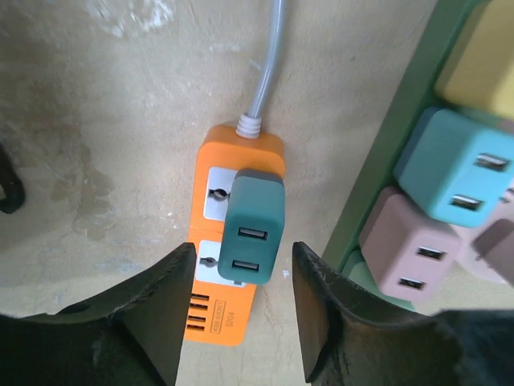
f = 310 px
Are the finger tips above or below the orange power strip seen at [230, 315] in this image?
Above
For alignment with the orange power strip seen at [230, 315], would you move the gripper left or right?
Left
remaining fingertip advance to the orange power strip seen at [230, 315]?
5 mm
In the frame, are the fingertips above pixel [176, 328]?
Yes
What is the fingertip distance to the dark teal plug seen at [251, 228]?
18 mm
